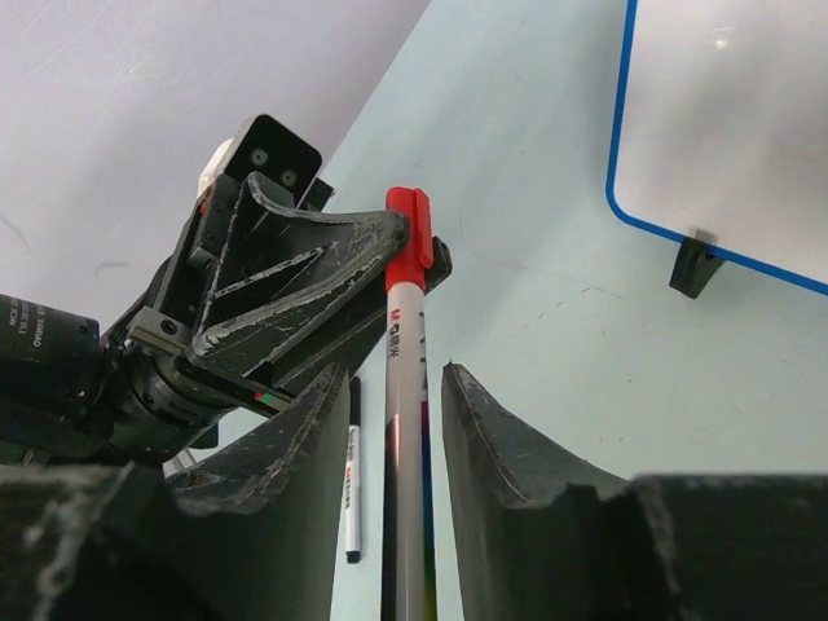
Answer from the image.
Prompt: How far is the marker located at <406, 507> from the end of the gripper fingers? Roughly is fine.
Response: roughly 0.05 meters

